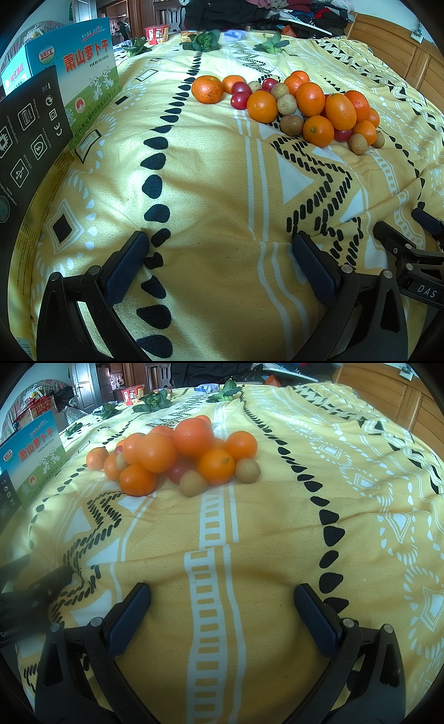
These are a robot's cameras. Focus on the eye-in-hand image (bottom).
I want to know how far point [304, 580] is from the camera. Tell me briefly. The camera is 9.8 centimetres from point [304, 580].
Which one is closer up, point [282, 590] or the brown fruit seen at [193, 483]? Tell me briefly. Point [282, 590].
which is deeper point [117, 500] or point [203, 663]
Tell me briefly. That's point [117, 500].
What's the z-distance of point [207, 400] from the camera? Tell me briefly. 44.9 centimetres.
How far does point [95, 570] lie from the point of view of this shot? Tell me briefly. Estimated at 10.0 centimetres.
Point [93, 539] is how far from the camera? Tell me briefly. 11.4 centimetres or so.
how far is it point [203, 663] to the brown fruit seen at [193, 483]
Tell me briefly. They're about 13.3 centimetres apart.
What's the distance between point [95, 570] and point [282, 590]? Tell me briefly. I get 13.1 centimetres.
